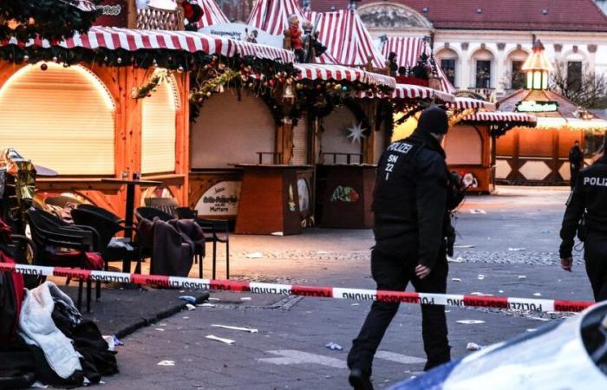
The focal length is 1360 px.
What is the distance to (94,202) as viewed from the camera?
54.3 feet

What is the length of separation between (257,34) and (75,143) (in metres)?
4.38

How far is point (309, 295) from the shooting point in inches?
314

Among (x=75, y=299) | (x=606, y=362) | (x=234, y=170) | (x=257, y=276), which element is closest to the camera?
(x=606, y=362)

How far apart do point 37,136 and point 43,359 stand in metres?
8.45

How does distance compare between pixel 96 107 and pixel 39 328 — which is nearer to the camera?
pixel 39 328

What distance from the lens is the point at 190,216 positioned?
15.2 m

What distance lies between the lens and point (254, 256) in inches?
692

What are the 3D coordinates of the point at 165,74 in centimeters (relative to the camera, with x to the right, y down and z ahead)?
(-175, -152, 1714)

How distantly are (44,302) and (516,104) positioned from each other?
46166 millimetres

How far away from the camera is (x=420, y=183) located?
7836mm

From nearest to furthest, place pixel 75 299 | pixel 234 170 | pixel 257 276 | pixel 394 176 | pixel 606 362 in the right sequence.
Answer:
pixel 606 362 < pixel 394 176 < pixel 75 299 < pixel 257 276 < pixel 234 170

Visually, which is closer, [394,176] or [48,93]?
[394,176]

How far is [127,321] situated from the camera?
10555 millimetres

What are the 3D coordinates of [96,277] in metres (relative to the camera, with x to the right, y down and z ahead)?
(-1.30, 0.52, 8.54)

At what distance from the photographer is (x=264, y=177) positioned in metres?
21.3

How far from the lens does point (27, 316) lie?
833 centimetres

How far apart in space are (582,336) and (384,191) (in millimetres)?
4278

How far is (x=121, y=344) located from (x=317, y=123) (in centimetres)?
1609

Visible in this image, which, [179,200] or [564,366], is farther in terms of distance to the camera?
[179,200]

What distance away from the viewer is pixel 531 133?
5462 cm

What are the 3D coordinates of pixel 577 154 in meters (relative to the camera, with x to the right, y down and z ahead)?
(9.04, -1.33, 44.81)

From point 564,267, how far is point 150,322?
3545 mm
